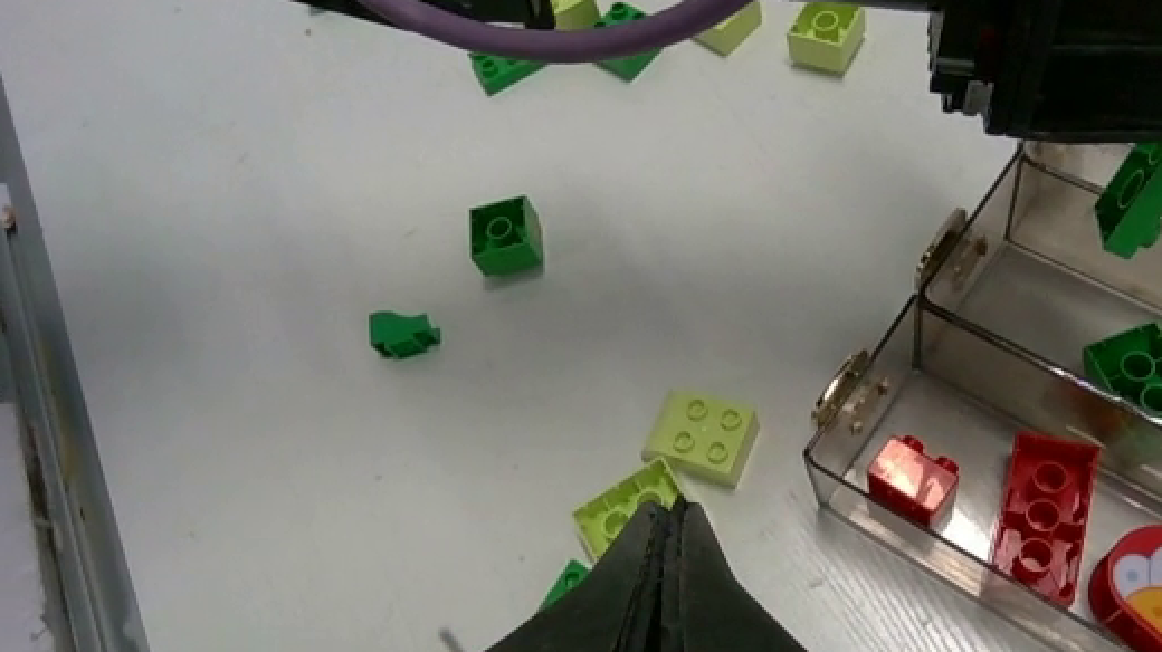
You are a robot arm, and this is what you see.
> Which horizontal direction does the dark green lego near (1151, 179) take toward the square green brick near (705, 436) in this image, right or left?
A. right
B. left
B. left
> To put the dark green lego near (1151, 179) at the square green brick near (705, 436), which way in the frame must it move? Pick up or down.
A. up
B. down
B. down
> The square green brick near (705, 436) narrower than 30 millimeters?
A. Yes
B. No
B. No
